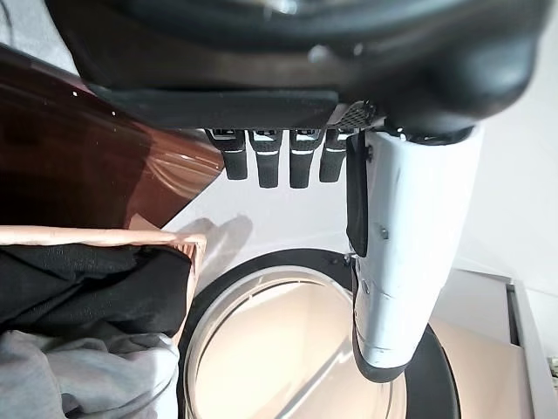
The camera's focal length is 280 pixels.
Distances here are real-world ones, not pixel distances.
Input: Say how far point (100, 173) is from point (470, 333). No need to be exact.
Output: 37 inches
Input: I'd like the distance from the camera to point (276, 298). No need to be exact.
Output: 19 inches
Input: How far is point (520, 223) from where the picture was taken? No need to be exact.
Output: 43 inches
Input: What is the depth separation between point (102, 329) and point (470, 333), the farther of the two? No need to be exact.
Output: 21 inches
Input: Could you estimate how far point (507, 276) is from the camera? No need to be exact.
Output: 46 inches
Input: does the camera sit more than 20 inches from point (153, 243)
Reply YES or NO.
Output: NO
